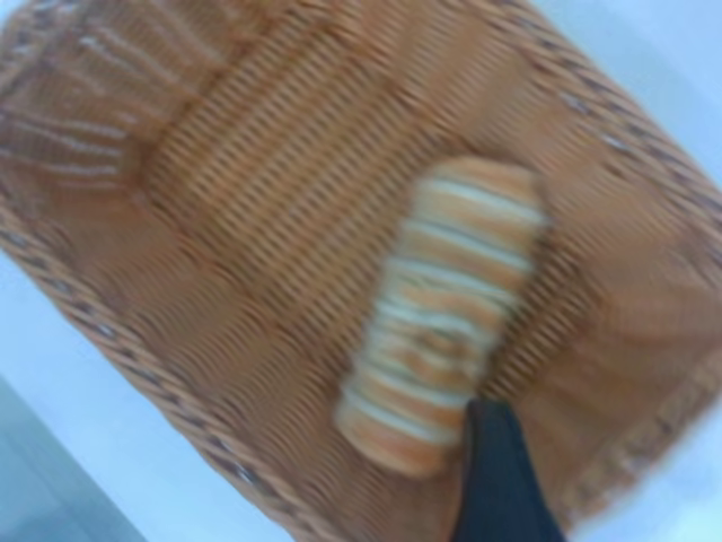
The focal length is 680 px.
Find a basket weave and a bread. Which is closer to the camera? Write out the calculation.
Basket weave: pixel (214, 158), depth ~ 34.8 cm
Bread: pixel (459, 265), depth ~ 29.2 cm
Comparison: 29.2 < 34.8
Answer: bread
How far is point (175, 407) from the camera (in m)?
0.273
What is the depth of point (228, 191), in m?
0.346
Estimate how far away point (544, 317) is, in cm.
33.2
